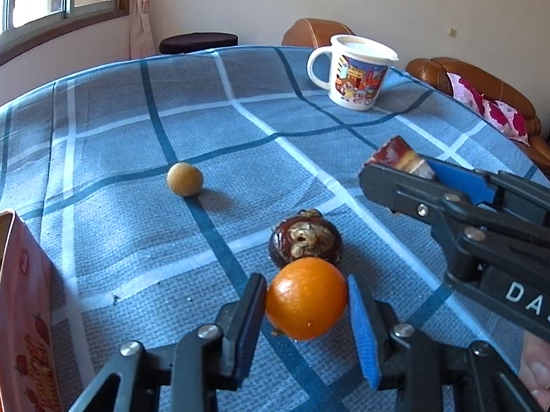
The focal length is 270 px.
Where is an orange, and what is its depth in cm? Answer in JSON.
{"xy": [307, 295], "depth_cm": 10.8}
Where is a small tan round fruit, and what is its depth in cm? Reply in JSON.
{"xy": [183, 179], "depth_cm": 17.6}
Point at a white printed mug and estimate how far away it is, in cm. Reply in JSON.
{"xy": [361, 62], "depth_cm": 31.1}
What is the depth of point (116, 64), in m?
0.243
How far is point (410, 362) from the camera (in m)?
0.063
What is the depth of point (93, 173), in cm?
17.9
